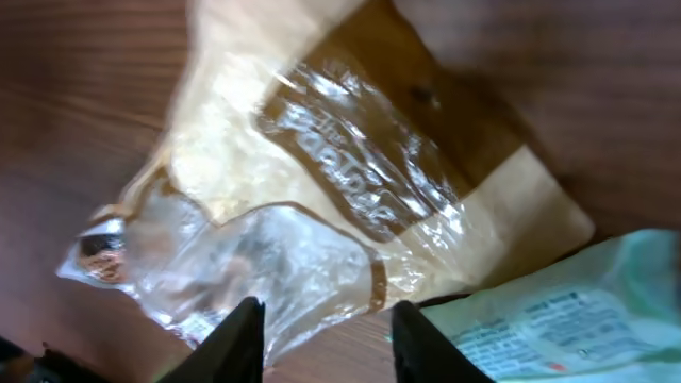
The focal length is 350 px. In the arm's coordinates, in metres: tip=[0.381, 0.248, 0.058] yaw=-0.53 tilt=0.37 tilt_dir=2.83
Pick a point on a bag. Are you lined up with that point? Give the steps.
Bag: at (338, 195)
Going straight down, the gripper lands at: (380, 228)
Gap right in the picture ≈ -0.017 m
Gap up in the picture ≈ 0.012 m
Picture right, in the arm's axes = (cos(yaw), sin(yaw)) = (cos(-0.53), sin(-0.53)) = (0.863, -0.506)
Picture up, in the arm's axes = (-sin(yaw), cos(yaw)) = (0.506, 0.863)
Move = gap right · picture right + gap up · picture up = -0.017 · (0.863, -0.506) + 0.012 · (0.506, 0.863) = (-0.009, 0.019) m
New position = tip + move = (0.381, 0.248) + (-0.009, 0.019) = (0.372, 0.267) m
Distance to move = √((-0.009)² + 0.019²) = 0.021 m
Lined up (within 0.02 m)? 0.021 ≥ 0.02, so no
